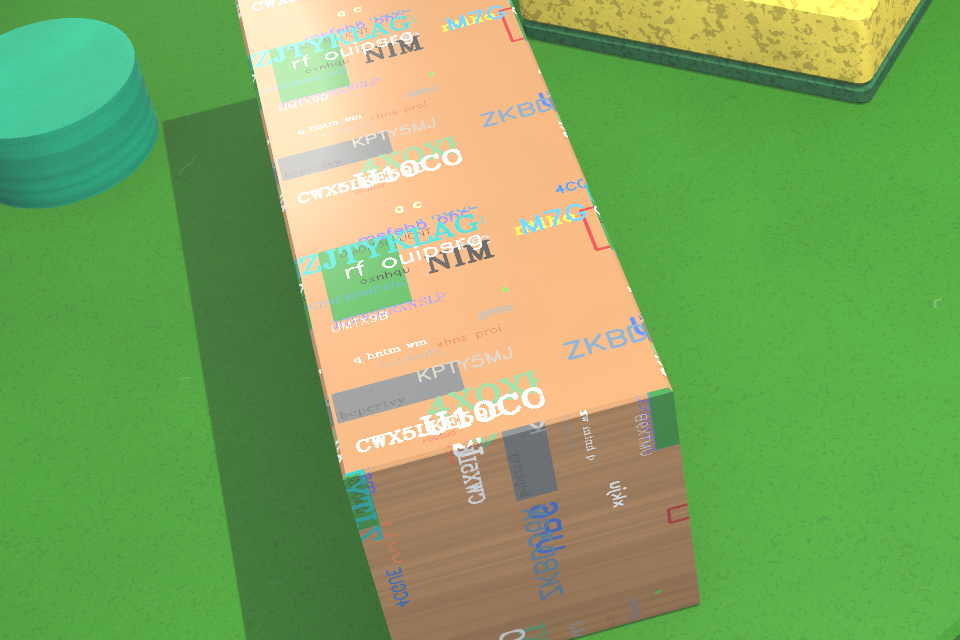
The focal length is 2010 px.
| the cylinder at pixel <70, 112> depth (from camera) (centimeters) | 58.4 |
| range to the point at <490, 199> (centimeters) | 45.8 |
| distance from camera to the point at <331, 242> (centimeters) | 45.5 |
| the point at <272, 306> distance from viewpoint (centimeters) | 55.0 |
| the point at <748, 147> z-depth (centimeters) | 56.7 |
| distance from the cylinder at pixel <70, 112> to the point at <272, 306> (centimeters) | 9.1 |
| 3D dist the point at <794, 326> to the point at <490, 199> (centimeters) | 10.0 |
